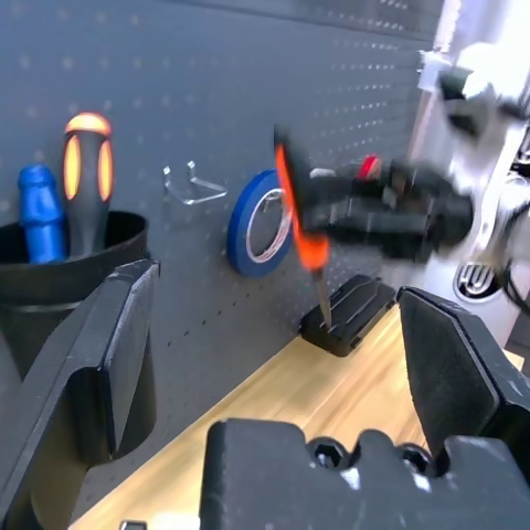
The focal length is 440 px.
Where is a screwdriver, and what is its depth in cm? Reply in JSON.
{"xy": [87, 165], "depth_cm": 23.4}
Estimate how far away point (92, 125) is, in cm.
23.7
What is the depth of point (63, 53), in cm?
24.4
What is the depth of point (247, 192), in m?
0.403
